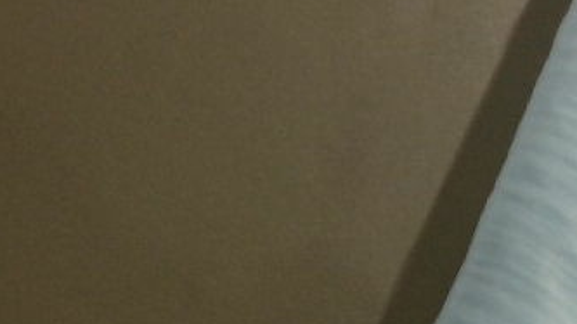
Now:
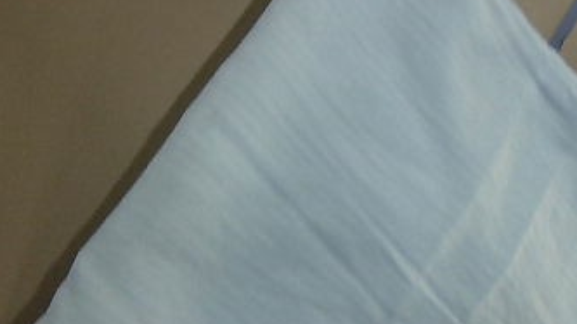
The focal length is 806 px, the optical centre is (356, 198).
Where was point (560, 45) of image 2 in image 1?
out of view
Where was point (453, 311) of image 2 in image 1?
out of view
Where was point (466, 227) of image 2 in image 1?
out of view
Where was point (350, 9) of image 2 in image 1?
out of view
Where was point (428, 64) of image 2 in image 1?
out of view
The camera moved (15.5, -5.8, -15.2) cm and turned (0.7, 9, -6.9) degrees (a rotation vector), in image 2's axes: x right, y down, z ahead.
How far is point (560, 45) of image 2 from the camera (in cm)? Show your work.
Match in image 1: out of view, so can't triangulate
Estimated depth ≈ 48.8 cm
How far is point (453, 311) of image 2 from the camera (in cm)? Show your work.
Match in image 1: out of view, so can't triangulate
Estimated depth ≈ 44.8 cm
